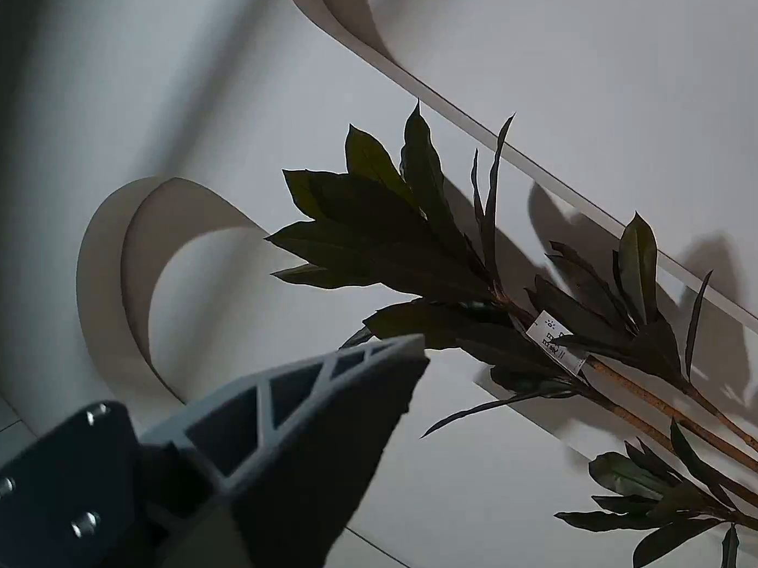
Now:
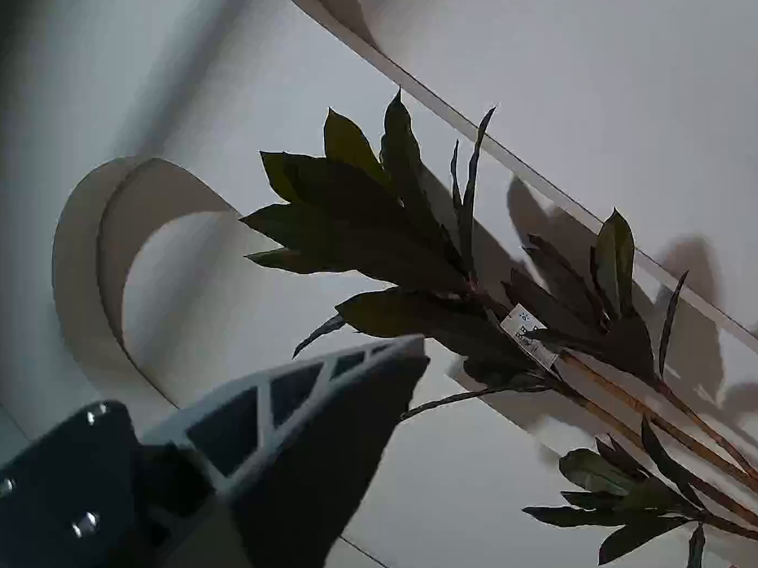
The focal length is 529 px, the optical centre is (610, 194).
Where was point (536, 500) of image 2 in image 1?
[568, 505]
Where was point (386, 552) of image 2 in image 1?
[418, 561]
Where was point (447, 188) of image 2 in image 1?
[469, 198]
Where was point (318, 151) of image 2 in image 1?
[341, 167]
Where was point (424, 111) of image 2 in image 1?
[442, 121]
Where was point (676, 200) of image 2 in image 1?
[696, 200]
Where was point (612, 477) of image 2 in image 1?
[642, 480]
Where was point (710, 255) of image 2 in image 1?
[733, 254]
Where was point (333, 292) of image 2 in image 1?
[359, 305]
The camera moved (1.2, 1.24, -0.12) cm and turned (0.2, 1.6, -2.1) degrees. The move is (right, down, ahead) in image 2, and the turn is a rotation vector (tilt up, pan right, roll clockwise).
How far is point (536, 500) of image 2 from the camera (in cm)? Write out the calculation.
Match in image 1: (568, 505)
Lens distortion: too large to triangulate
Depth by eye ≈ 144.8 cm
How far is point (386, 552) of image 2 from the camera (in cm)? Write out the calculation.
Match in image 1: (418, 561)
Lens distortion: too large to triangulate
Depth by eye ≈ 149.3 cm
